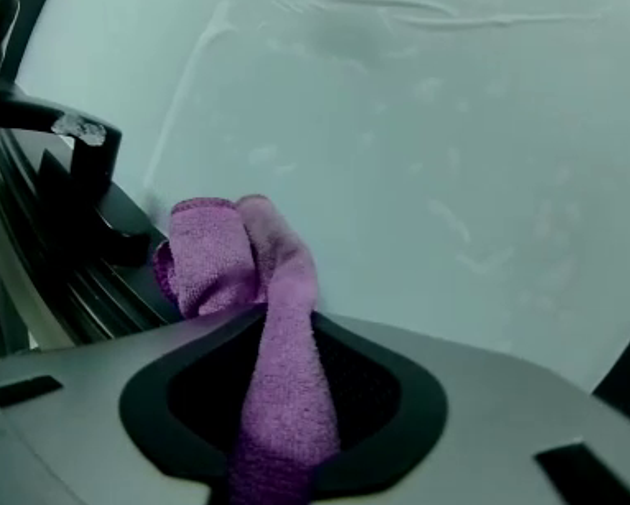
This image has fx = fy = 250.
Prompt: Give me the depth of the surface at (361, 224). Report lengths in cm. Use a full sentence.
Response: Along the camera's viewing axis, the surface at (361, 224) is 13.5 cm out.

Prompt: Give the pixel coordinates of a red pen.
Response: The camera can't see the red pen from here.

